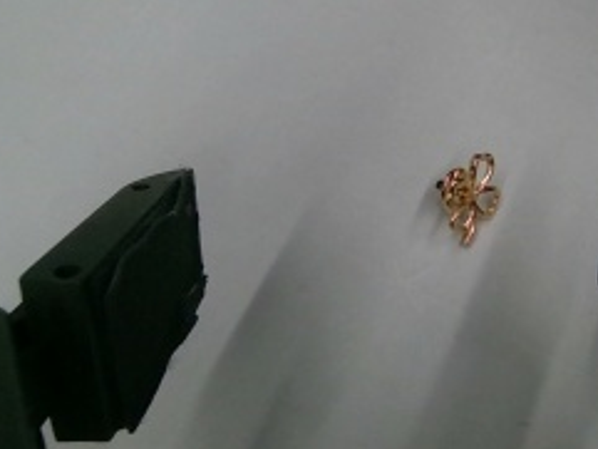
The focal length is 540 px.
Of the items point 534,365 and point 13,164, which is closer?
point 534,365

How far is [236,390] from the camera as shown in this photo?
0.12m

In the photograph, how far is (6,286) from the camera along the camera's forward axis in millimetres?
130

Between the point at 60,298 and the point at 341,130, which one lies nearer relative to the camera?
the point at 60,298

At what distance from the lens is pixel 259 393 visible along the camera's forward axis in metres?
0.12

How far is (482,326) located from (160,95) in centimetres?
9.9

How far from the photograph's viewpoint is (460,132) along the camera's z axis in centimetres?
13.4

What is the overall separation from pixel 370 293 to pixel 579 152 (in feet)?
0.21

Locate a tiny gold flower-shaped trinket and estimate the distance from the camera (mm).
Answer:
[470, 197], 125 mm

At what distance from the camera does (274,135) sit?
0.14m

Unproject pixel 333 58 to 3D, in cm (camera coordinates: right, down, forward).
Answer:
(1.0, -4.5, 14.4)

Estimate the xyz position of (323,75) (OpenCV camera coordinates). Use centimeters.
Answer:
(0.7, -4.0, 14.3)

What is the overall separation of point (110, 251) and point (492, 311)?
8.3cm

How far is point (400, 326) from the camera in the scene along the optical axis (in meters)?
0.12

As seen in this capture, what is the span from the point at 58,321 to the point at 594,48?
0.15m

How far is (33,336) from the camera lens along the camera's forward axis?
0.07m

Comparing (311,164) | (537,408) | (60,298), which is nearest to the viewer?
(60,298)

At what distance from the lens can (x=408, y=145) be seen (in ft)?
0.44
